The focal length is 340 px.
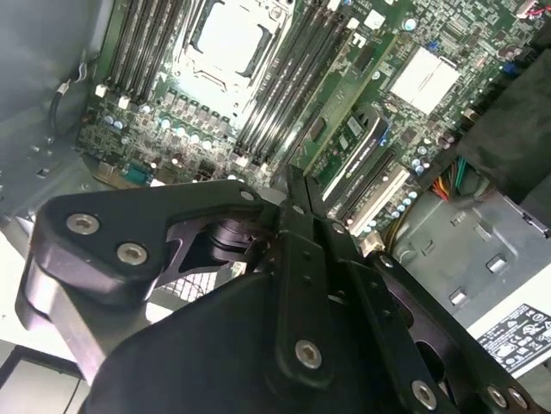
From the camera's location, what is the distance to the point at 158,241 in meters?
0.081

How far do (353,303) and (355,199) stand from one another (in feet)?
0.867

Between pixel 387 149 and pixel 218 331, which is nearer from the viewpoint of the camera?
pixel 218 331

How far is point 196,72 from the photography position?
0.288m

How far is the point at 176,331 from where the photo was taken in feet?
0.215

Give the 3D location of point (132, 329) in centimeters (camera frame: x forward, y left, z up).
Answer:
(6.9, 2.9, -2.6)

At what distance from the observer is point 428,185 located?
32.3cm

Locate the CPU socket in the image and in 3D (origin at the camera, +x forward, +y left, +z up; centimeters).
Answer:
(226,39), at (27.2, 3.8, 13.2)

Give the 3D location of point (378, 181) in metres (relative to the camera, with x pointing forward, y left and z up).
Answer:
(0.345, -0.105, 0.023)

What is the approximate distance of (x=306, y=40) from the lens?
0.276m

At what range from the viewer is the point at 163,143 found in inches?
12.85

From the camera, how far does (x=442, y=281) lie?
0.929 feet

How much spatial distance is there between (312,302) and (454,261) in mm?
247

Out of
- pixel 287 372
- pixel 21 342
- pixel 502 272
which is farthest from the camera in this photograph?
pixel 21 342

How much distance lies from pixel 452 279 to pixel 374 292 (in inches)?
8.63

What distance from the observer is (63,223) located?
0.072 metres

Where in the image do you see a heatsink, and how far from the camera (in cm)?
[419, 80], 28.5 cm

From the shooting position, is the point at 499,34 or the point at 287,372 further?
the point at 499,34

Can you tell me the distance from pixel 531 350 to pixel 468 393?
9.12 inches
